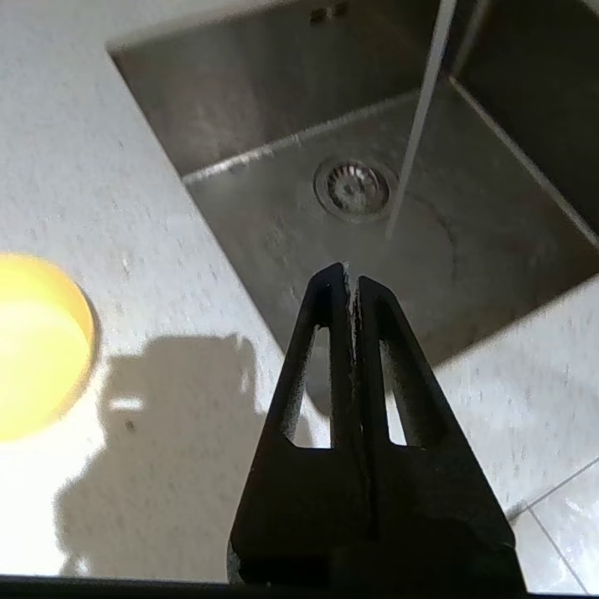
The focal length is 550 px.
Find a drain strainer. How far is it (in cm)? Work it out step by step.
Position in the image: (353, 181)
Endpoints: (314, 182), (388, 197)
Apparent span = sqrt((388 - 314)^2 + (197 - 182)^2) = 76 px
Physical span: about 10.0 cm
Distance from the camera = focal length * physical span / apparent span = 550 * 10.0 / 76 = 72.4 cm
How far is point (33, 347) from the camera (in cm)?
37.1
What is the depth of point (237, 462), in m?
0.357
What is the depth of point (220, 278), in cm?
40.7
